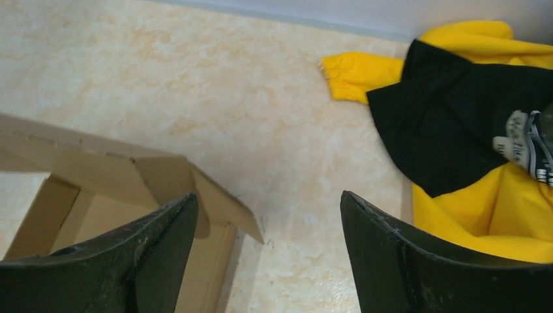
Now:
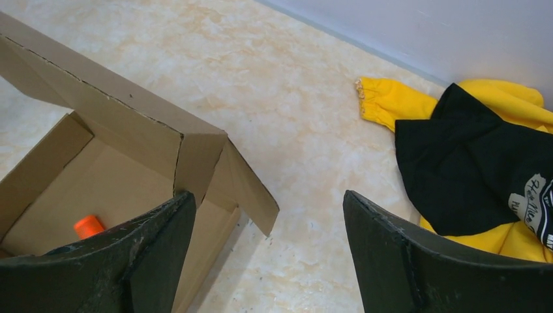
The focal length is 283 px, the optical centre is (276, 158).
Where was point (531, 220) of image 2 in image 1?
[519, 159]
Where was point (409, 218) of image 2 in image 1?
[402, 188]
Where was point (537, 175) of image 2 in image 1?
[517, 111]
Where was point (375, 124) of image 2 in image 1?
[347, 102]
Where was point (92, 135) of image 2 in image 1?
[78, 190]
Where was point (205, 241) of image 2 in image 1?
[210, 261]
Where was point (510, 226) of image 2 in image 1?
[501, 169]
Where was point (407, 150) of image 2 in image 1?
[385, 119]
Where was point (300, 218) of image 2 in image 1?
[296, 215]
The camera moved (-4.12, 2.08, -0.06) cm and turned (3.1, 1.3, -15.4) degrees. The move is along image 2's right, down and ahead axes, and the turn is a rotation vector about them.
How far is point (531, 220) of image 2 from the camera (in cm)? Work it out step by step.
Same point in image 1: (519, 159)
Lens distortion: small
Without the rotation = (519, 159) rotated by (-3.1, -1.3, 15.4) degrees = (499, 237)
Shift in x = 499 - 531 = -32 px
Pixels from centre = 499 - 276 = 223 px
Depth = (focal length * move right - pixels from centre * move ahead) / shift = (283 * (-4.12) - 223 * (-0.06)) / (-32) = (-1165.96 - (-13.38)) / (-32) = -1152.58 / (-32) = 36.0 cm
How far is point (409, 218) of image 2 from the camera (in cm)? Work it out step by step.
Same point in image 1: (402, 188)
Lens distortion: small
Without the rotation = (402, 188) rotated by (-3.1, -1.3, 15.4) degrees = (381, 235)
Shift in x = 381 - 409 = -28 px
Pixels from centre = 381 - 276 = 105 px
Depth = (focal length * move right - pixels from centre * move ahead) / shift = (283 * (-4.12) - 105 * (-0.06)) / (-28) = (-1165.96 - (-6.3)) / (-28) = -1159.66 / (-28) = 41.4 cm
